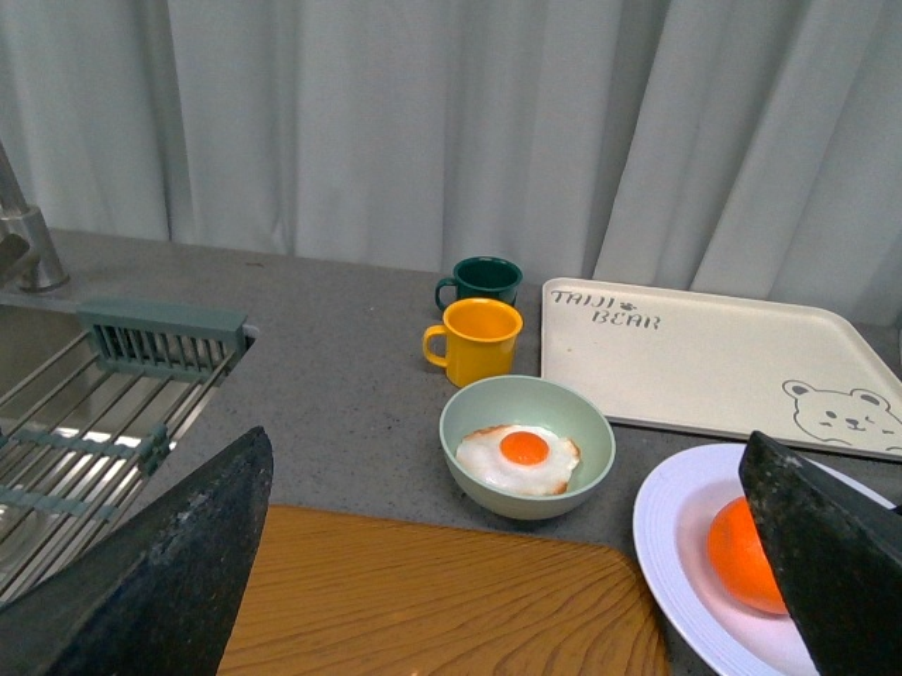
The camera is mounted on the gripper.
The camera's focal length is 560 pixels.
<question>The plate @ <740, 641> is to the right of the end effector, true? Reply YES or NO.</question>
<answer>YES</answer>
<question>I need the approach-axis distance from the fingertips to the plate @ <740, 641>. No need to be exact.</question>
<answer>about 13 centimetres</answer>
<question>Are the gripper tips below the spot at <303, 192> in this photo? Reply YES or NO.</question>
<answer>YES</answer>
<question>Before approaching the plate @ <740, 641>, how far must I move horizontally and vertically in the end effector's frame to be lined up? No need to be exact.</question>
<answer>right: 17 centimetres, then down: 27 centimetres</answer>
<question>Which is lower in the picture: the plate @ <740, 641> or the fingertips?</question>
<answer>the plate @ <740, 641></answer>
